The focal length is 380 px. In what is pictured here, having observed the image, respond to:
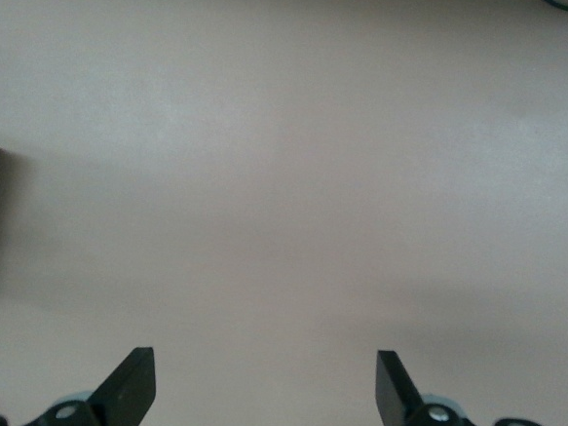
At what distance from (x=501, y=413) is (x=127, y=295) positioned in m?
0.616

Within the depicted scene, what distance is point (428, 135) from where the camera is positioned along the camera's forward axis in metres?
0.554

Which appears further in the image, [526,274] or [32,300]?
[32,300]

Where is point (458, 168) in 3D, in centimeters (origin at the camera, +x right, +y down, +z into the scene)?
(25.9, -6.7, 55.3)

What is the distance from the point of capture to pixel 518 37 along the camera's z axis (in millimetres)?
536

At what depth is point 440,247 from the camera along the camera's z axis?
0.561m

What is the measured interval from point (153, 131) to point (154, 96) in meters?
0.052

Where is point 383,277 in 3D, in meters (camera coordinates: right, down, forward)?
(0.152, 0.098, 0.570)

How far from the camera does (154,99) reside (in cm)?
57.8

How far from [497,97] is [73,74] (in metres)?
0.635

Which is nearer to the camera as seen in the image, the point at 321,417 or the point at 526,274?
the point at 526,274

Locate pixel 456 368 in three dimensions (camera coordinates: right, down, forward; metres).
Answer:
(0.268, 0.242, 0.568)

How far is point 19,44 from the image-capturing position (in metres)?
0.585

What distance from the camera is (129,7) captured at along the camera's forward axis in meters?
0.571

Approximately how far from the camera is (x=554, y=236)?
1.789 feet

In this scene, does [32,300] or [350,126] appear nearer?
[350,126]

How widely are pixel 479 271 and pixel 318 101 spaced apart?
35.3cm

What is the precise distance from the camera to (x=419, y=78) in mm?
550

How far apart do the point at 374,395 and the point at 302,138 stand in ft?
1.356

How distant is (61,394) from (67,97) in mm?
477

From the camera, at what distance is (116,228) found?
1.954ft
